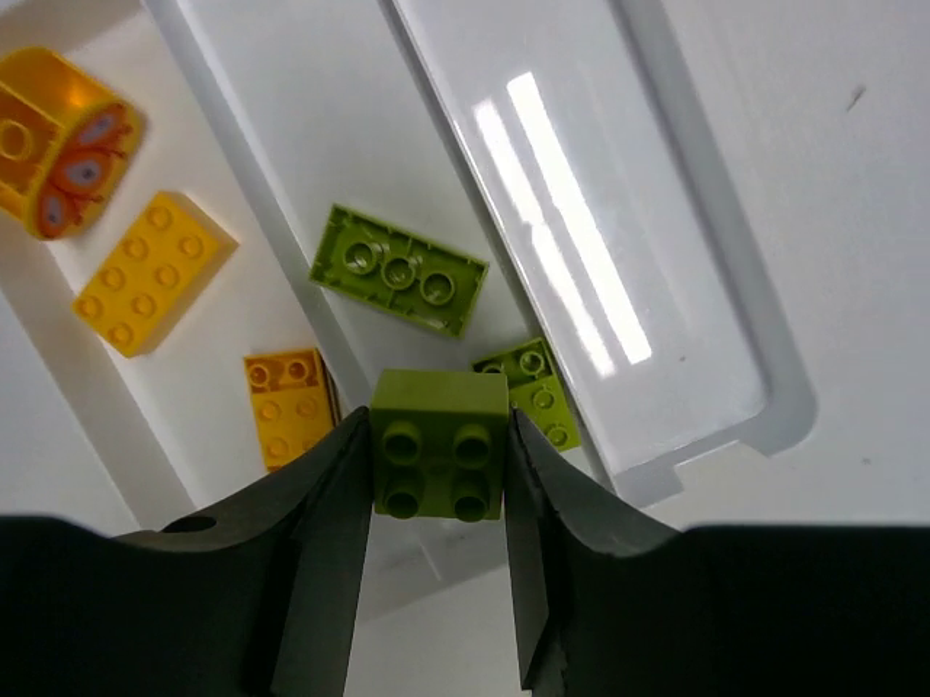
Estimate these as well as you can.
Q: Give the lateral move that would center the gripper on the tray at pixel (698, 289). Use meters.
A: 0.102 right
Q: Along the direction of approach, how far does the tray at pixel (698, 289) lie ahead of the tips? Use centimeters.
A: 8.8
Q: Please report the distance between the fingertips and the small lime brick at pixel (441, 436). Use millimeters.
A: 17
